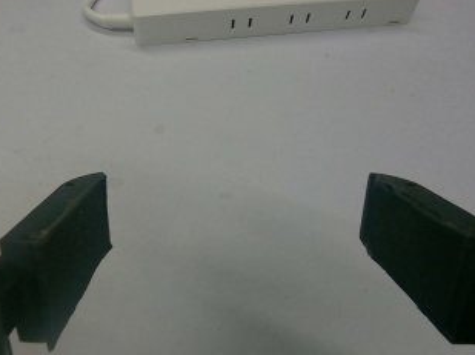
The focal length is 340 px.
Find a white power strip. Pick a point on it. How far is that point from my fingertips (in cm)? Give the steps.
Where the fingertips would meet: at (230, 189), depth: about 11.2 cm
White power strip: at (180, 13), depth: about 22.9 cm
Ahead = object depth - fingertip depth = 22.9 - 11.2 = 11.7 cm
Right of the fingertips: about -2.5 cm
Down from the fingertips: about -11.4 cm
Total distance = sqrt(ahead^2 + right^2 + down^2) = sqrt(11.7^2 + (-2.5)^2 + (-11.4)^2) = 16.5 cm
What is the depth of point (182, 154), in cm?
18.9
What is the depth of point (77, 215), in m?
0.078
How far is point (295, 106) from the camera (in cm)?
21.1
